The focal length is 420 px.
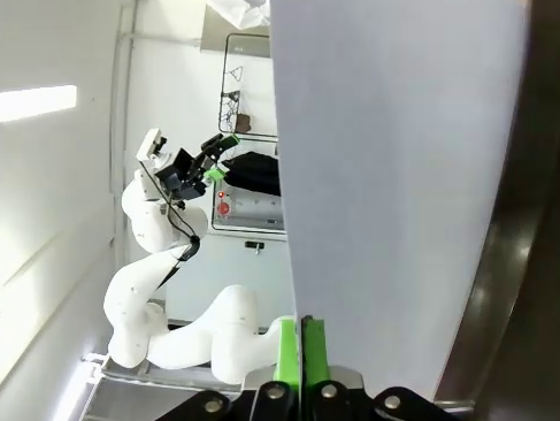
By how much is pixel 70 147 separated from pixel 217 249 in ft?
7.512

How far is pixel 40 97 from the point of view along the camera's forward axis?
8.501 feet

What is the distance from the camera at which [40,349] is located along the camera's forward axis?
281.0 centimetres

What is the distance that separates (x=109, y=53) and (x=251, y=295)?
3598 mm

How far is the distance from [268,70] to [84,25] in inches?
77.41

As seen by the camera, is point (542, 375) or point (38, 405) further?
point (38, 405)

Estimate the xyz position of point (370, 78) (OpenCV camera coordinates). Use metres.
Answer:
(0.036, -0.053, 0.157)

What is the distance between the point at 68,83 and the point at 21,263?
1.478 meters

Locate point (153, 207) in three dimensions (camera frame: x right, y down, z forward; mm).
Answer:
(-262, -6, 835)

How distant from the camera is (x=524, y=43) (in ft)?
0.662

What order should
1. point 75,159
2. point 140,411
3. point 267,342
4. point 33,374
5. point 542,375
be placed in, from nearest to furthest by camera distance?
1. point 542,375
2. point 267,342
3. point 33,374
4. point 75,159
5. point 140,411

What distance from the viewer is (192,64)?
4221 mm

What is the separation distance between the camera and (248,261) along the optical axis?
5.023m

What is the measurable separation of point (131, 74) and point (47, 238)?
7.083 feet

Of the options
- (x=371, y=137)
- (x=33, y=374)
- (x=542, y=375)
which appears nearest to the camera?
(x=371, y=137)

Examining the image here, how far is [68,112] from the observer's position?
120.47 inches

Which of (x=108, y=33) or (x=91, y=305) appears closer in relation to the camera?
(x=108, y=33)

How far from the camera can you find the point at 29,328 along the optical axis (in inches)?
103.00

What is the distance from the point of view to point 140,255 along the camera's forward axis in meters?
4.770

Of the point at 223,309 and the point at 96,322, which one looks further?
the point at 96,322

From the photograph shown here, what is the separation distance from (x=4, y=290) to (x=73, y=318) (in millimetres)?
1289

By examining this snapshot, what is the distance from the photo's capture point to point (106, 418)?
11.139 ft

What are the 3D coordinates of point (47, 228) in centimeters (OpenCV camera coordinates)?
(-182.2, 13.1, 290.8)
